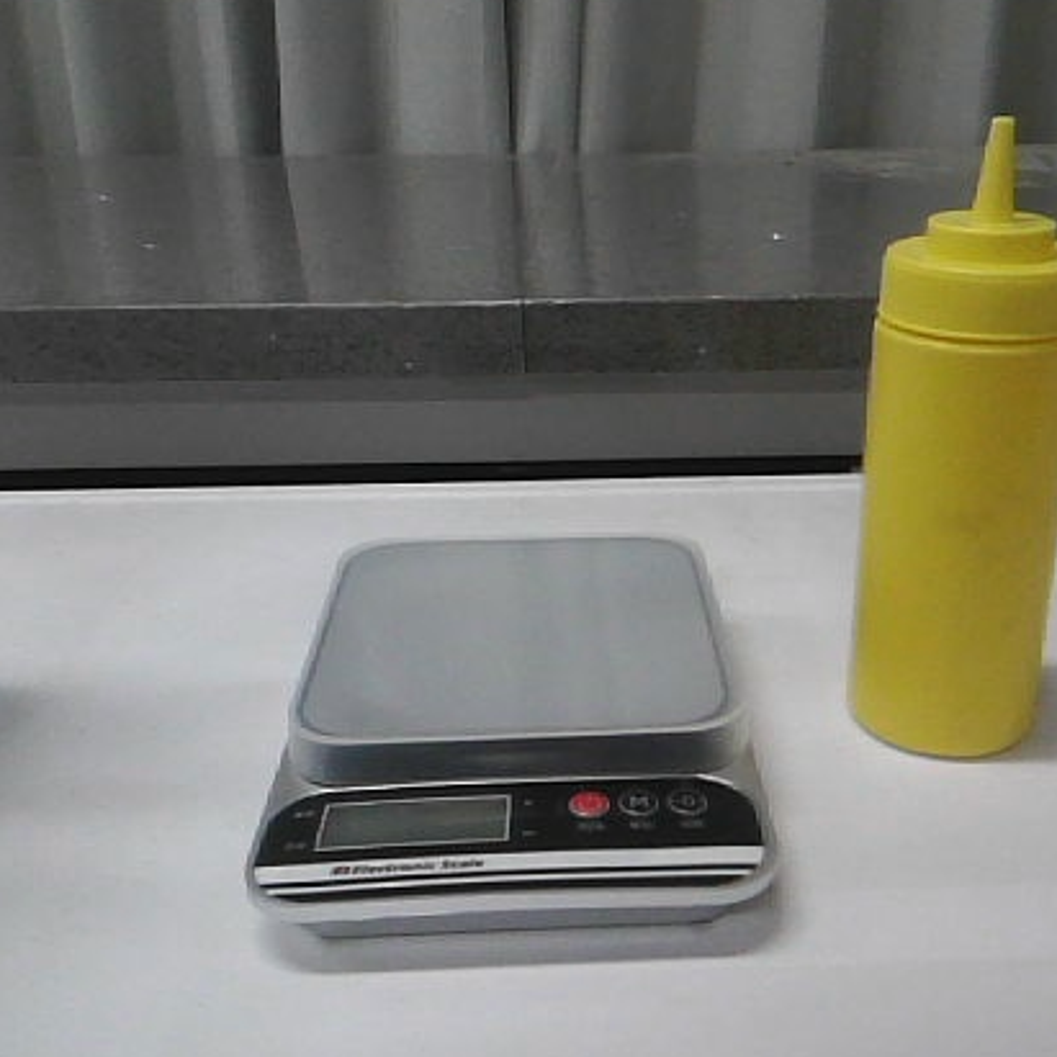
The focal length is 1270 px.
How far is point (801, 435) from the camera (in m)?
0.672
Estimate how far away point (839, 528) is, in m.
0.600
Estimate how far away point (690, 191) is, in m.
1.277
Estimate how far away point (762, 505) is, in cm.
62.9
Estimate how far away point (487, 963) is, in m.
0.338
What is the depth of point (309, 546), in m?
0.588
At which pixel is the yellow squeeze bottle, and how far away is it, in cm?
(970, 446), 38.1 cm
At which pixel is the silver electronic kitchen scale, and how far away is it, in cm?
(518, 772), 37.8 cm
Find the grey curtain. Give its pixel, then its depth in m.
(335, 57), 1.179 m
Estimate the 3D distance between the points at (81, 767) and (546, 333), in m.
0.315
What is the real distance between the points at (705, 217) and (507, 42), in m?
0.260
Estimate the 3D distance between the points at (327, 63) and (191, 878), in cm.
99.3
